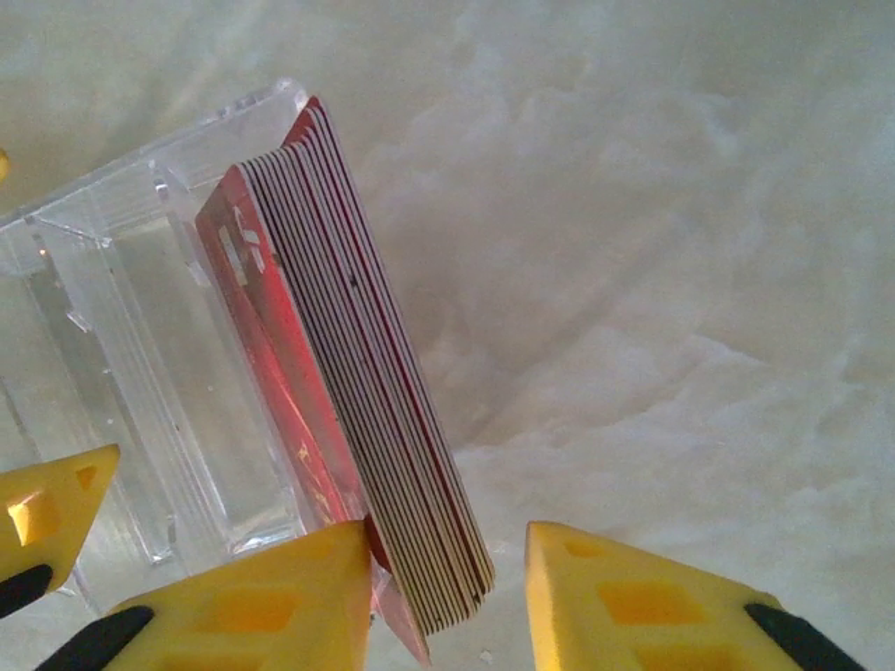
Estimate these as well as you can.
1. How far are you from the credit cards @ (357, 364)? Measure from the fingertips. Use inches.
Close to 1.4 in.
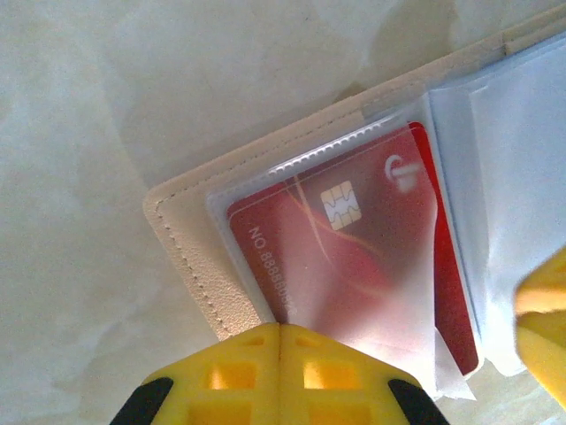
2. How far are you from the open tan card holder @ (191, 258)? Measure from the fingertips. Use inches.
Close to 1.3 in.
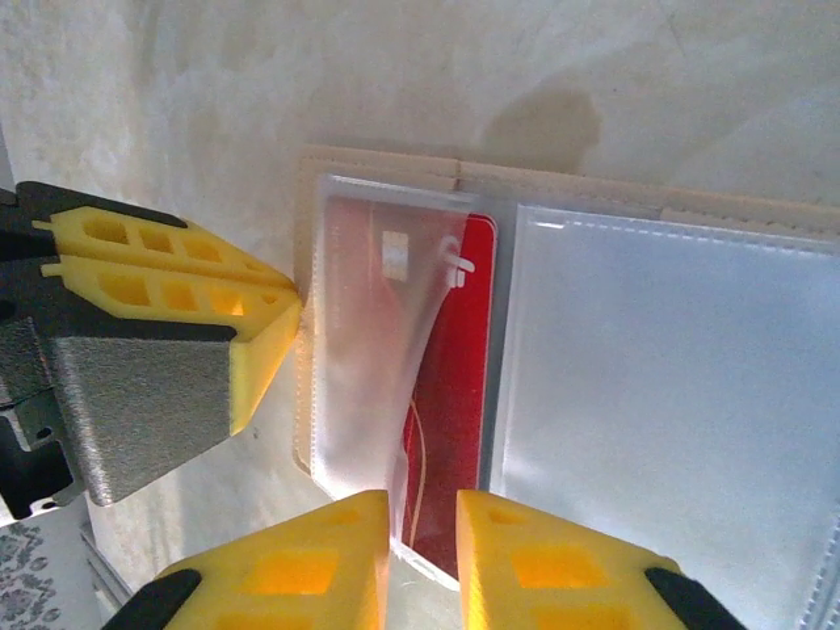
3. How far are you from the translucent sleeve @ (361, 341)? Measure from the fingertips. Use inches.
Close to 2.1 in.
